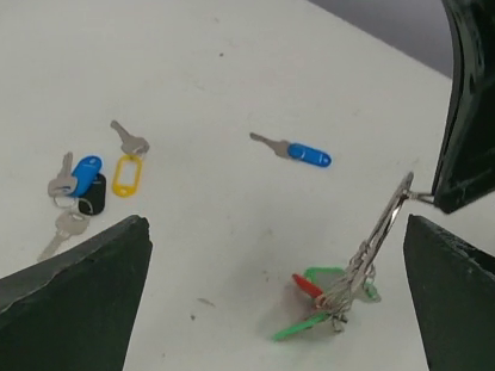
<question>Taking x to grow rightward, would the offset dx = x_centre - x_object for the silver key at pixel (72, 223) be positive or negative?
1. negative 2. positive</question>
<answer>2</answer>
<question>Setting something down next to the silver key at pixel (72, 223) but not between the silver key at pixel (72, 223) and the grey key at pixel (279, 147), which side of the silver key at pixel (72, 223) should it go, left or right?
1. left 2. right</question>
<answer>1</answer>
<question>If rows were numbered upward starting from the bottom edge, which of the silver key at pixel (72, 223) or the grey key at pixel (279, 147) would be in a higher-numbered row?
1. the grey key 2. the silver key</question>
<answer>1</answer>
<question>If the image were displayed upside down on a monitor, which of the grey key at pixel (279, 147) or the silver key at pixel (72, 223) would a viewer see further down the screen?
1. the grey key 2. the silver key</question>
<answer>1</answer>
